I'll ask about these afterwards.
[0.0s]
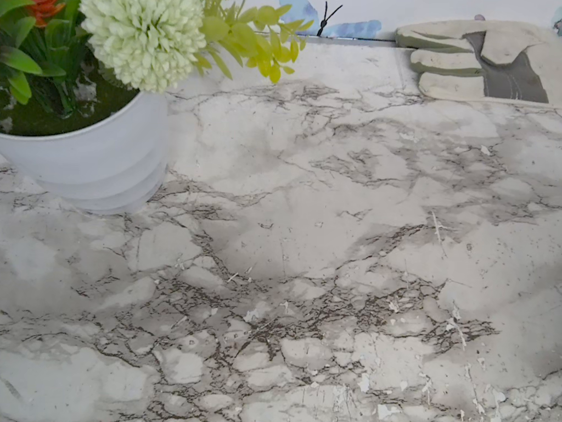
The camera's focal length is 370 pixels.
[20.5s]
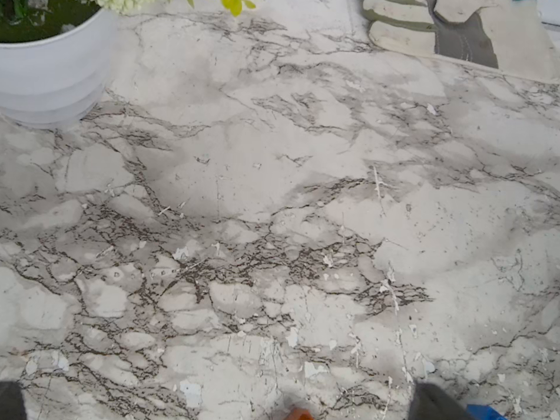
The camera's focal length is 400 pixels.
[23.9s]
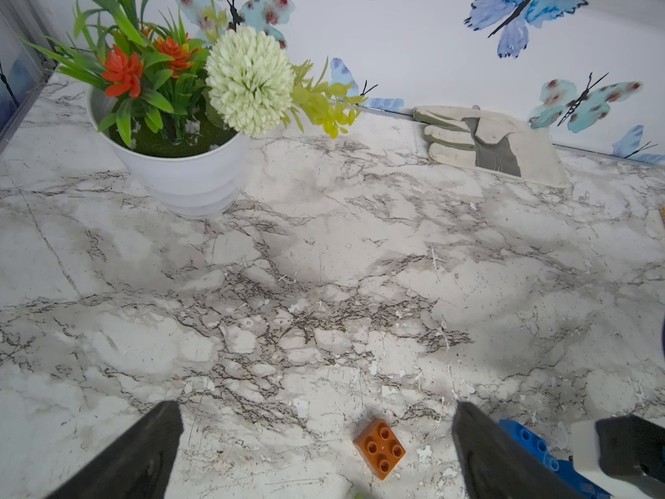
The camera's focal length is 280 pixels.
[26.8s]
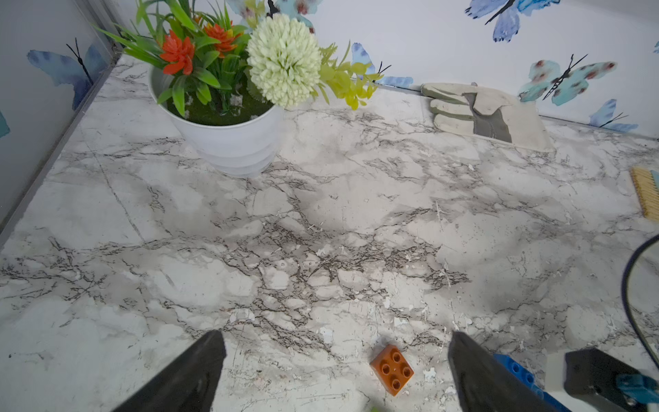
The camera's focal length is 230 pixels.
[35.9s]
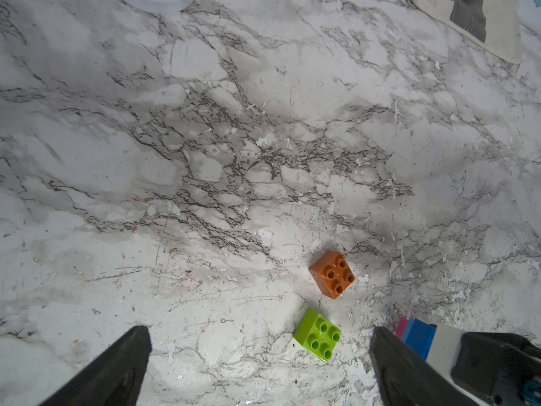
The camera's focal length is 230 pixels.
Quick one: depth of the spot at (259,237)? 8.7 inches
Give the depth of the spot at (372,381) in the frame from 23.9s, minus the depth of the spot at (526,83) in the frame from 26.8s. -6.5 inches
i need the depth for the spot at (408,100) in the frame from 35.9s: 12.2 inches
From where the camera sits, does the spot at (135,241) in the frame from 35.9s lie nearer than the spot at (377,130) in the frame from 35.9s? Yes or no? yes
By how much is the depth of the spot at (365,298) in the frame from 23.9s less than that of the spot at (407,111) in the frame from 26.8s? 4.0 inches
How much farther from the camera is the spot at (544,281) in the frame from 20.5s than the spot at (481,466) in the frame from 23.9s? 12.5 inches
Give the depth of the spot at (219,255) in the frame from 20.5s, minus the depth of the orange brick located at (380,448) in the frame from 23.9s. 2.4 inches
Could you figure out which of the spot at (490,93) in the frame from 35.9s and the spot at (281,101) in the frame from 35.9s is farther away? the spot at (490,93) in the frame from 35.9s
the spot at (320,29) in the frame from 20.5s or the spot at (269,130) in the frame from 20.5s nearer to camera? the spot at (269,130) in the frame from 20.5s
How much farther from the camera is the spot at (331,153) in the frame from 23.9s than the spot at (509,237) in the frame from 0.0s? 2.3 inches
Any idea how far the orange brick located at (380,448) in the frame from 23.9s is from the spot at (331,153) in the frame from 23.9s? 13.0 inches
